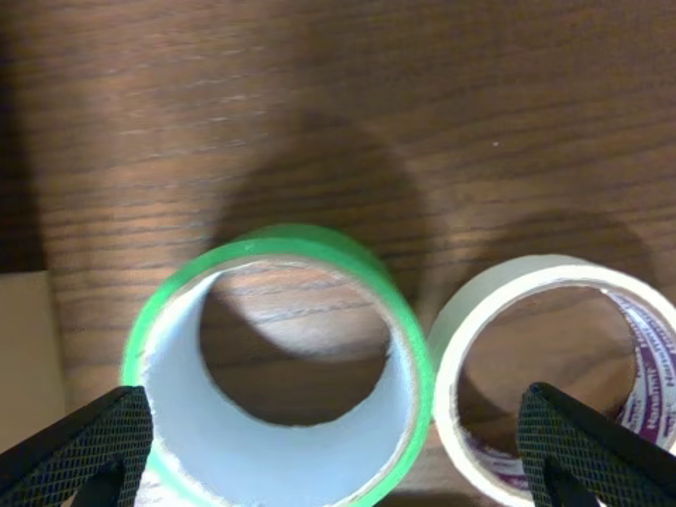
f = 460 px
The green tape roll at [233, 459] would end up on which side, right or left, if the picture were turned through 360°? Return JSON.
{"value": "left"}

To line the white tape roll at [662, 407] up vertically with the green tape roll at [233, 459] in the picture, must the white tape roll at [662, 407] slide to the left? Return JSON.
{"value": "yes"}

